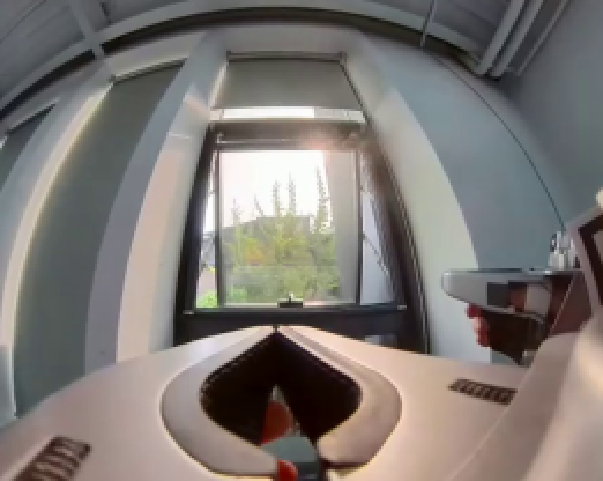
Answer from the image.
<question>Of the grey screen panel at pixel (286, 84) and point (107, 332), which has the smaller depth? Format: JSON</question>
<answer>{"estimate": "point (107, 332)"}</answer>
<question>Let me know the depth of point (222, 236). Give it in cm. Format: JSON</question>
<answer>{"estimate_cm": 87.0}</answer>
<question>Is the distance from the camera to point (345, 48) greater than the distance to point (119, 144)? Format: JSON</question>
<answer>{"estimate": true}</answer>
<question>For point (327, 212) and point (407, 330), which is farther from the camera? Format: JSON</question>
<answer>{"estimate": "point (327, 212)"}</answer>
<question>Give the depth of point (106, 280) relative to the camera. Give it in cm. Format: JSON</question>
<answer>{"estimate_cm": 28.1}</answer>
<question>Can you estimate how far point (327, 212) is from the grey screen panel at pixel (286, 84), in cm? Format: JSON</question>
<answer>{"estimate_cm": 70.1}</answer>
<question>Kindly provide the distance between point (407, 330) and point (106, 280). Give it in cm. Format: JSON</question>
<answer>{"estimate_cm": 80.8}</answer>
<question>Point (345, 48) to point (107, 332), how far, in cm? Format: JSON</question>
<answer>{"estimate_cm": 167.8}</answer>
